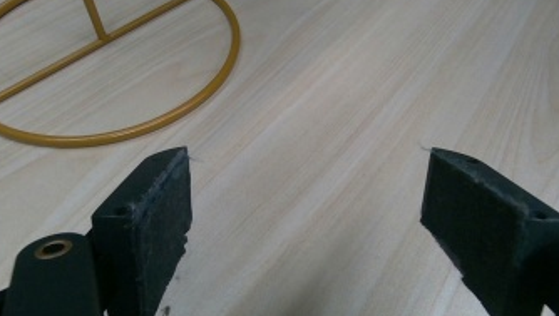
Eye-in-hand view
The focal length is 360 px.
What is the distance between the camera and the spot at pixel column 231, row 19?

236 millimeters

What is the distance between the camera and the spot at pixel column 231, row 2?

251 millimeters

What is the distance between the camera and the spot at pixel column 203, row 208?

163 millimeters

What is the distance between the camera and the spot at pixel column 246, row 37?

230 millimeters

